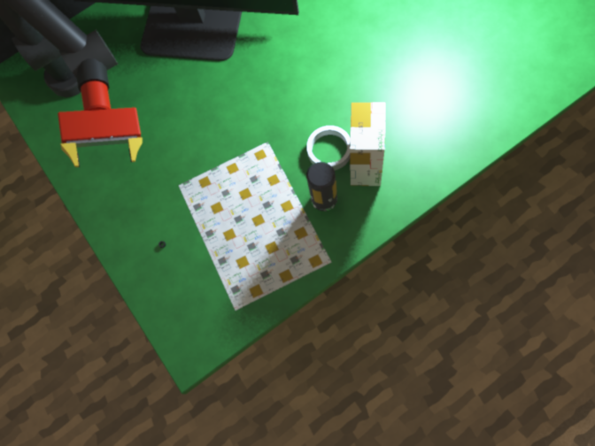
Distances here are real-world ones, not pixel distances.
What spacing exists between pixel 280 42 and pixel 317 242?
0.479 metres

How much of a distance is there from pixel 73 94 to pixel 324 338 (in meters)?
1.074

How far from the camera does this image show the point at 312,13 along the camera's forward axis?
4.277 feet

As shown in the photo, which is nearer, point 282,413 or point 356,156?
point 356,156

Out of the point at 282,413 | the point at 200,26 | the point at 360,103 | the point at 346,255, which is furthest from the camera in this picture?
the point at 282,413

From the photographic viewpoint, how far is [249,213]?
3.832 ft

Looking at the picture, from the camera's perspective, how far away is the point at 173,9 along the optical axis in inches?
52.48

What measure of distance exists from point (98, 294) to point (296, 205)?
112.4 cm

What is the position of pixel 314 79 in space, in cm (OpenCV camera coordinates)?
(3.8, -31.6, 125.0)

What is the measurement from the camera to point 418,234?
76.94 inches

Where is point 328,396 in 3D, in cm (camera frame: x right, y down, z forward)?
(9.8, 55.6, 181.9)

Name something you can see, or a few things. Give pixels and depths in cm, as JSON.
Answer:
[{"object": "can", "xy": [322, 186], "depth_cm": 102.8}, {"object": "box", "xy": [367, 143], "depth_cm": 100.1}]

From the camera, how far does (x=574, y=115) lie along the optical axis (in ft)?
6.666

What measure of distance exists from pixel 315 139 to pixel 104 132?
419mm

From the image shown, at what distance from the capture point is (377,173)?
3.607 feet

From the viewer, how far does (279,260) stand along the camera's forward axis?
1.131 m

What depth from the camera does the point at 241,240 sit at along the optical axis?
1152 mm

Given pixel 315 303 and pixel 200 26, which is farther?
pixel 315 303
